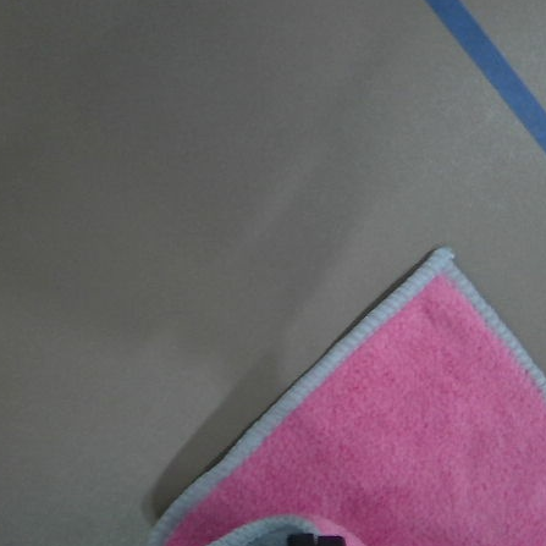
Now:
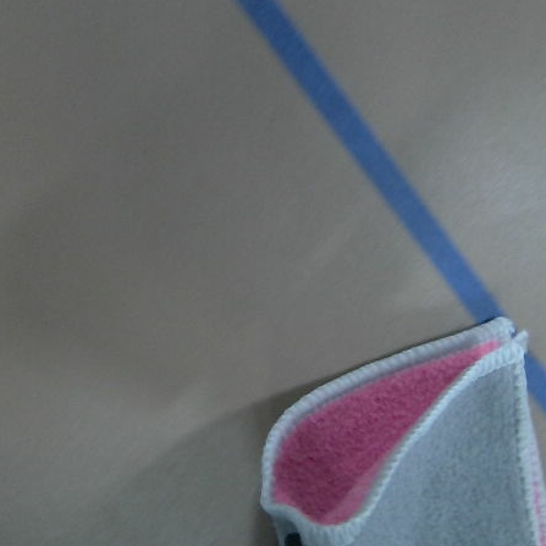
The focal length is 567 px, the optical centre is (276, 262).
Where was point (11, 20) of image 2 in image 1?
out of view
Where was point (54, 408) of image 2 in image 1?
[160, 239]
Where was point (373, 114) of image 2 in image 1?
out of view
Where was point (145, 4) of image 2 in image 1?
out of view
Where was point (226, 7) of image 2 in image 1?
out of view
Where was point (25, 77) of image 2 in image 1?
out of view
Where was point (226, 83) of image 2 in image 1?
out of view
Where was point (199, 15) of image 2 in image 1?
out of view
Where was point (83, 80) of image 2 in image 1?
out of view
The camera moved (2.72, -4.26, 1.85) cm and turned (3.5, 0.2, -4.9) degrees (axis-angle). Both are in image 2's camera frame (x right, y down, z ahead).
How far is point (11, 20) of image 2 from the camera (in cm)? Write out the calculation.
In image 1: out of view, so can't triangulate
Depth by eye ≈ 15.6 cm
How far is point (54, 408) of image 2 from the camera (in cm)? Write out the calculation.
In image 1: (160, 239)
Lens distortion: small
Corrected for the turn = (160, 239) rotated by (-3.5, -0.2, 4.9) degrees = (159, 264)
Parallax in y = 264 − 408 = -144 px
Pixels from centre = 264 − 262 = 2 px
Depth = (focal length × move down − pixels from centre × move ahead) / parallax = (567 × (-4.26) − 2 × 1.85) / (-144) = (-2415.42 − 3.7) / (-144) = -2419.12 / (-144) = 16.8 cm
